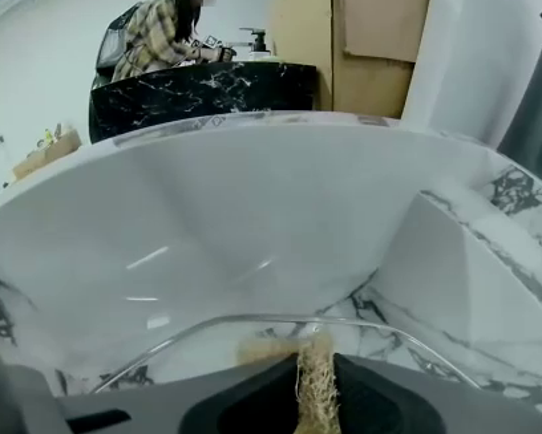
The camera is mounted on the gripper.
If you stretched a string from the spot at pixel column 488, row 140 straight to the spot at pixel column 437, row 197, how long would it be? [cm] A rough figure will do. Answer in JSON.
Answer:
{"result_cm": 75}
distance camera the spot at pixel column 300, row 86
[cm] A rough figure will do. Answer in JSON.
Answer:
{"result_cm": 47}
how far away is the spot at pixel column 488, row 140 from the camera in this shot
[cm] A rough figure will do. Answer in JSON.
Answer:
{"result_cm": 44}
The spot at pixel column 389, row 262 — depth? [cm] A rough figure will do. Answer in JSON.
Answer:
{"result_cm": 16}
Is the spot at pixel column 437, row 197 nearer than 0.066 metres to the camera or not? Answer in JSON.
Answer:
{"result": false}
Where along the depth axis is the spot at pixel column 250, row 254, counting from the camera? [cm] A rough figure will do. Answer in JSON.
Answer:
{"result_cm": 11}
